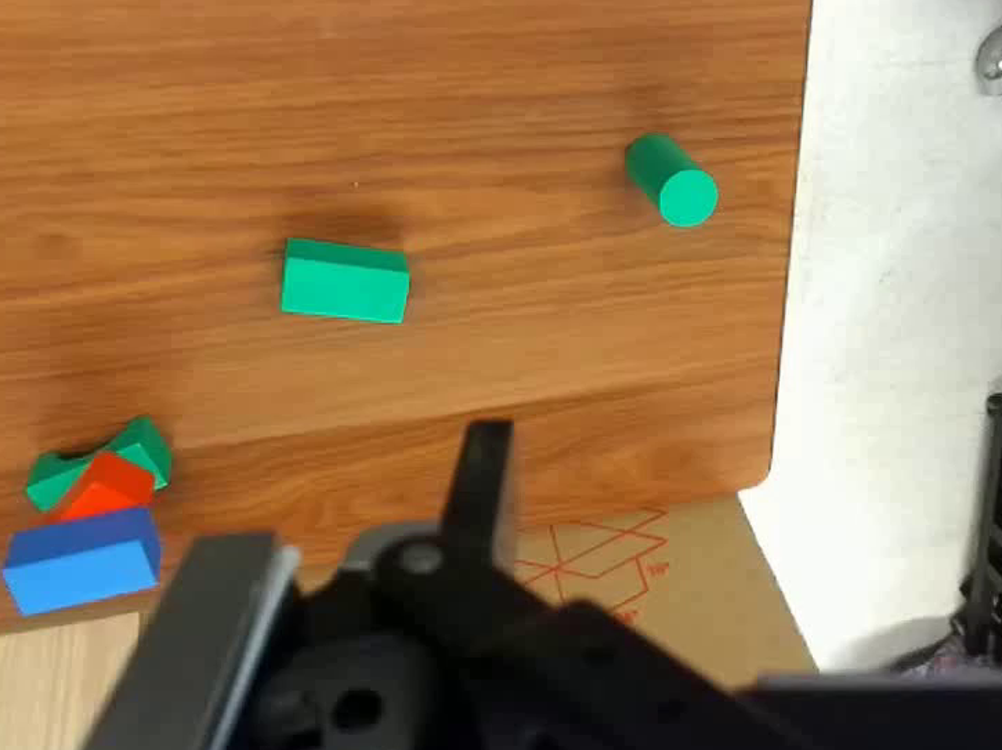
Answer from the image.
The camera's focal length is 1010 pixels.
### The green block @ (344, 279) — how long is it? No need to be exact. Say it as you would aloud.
Fifty-nine millimetres.

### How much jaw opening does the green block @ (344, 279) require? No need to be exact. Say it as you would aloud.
Thirty-five millimetres.

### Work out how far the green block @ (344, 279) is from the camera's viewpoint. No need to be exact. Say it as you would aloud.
Four hundred ninety-seven millimetres.

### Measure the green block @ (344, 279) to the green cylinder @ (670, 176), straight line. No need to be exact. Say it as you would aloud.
One hundred sixty-seven millimetres.

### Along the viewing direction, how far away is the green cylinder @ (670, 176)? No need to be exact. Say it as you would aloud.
Four hundred ninety millimetres.

